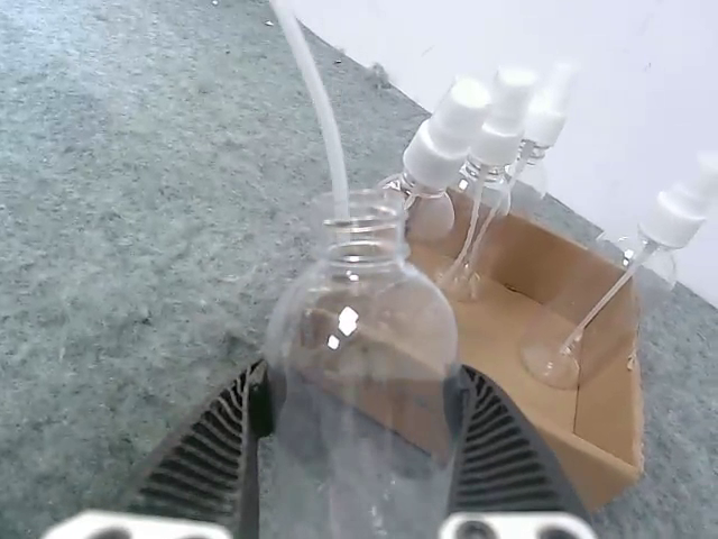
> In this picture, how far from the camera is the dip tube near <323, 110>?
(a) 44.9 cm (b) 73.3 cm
a
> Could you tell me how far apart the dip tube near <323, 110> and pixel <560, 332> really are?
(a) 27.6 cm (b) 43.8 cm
a
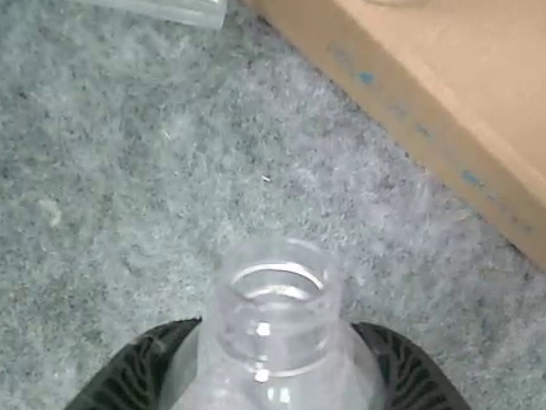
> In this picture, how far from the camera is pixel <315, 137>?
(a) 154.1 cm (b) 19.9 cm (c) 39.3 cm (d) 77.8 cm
b
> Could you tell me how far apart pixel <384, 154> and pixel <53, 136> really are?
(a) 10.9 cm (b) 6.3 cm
a
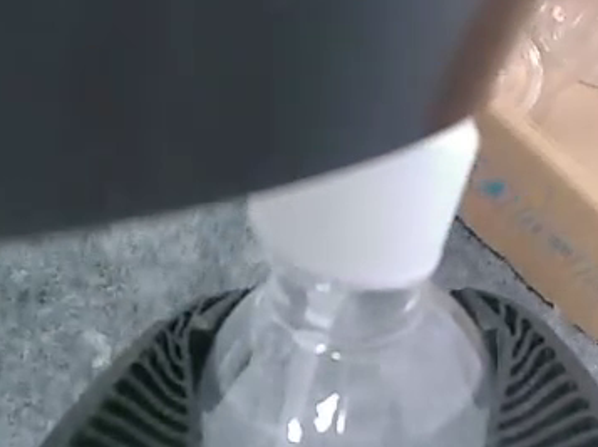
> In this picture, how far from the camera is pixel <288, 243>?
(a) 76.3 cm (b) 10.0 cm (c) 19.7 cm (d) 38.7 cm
b
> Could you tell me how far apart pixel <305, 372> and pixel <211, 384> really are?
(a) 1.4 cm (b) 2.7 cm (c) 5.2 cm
a
